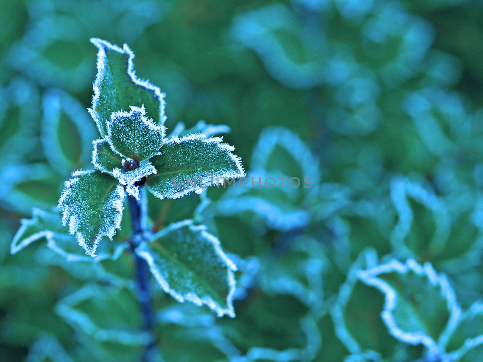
**Out of the green leaf near (x=57, y=238) and the out-of-focus leaf near (x=415, y=303), which is closer in?**
the green leaf

**Quick one: depth of the surface at (x=302, y=242)?**
about 0.270m

**i need the depth for the surface at (x=285, y=241)**
about 0.270m

**Let me check the distance from the green leaf near (x=57, y=238) to the out-of-focus leaf near (x=415, y=303).**
about 0.122m

**Estimate the distance from the camera to the surface at (x=3, y=268).**
about 0.263m

**Report the depth value at the surface at (x=168, y=240).**
about 0.179m

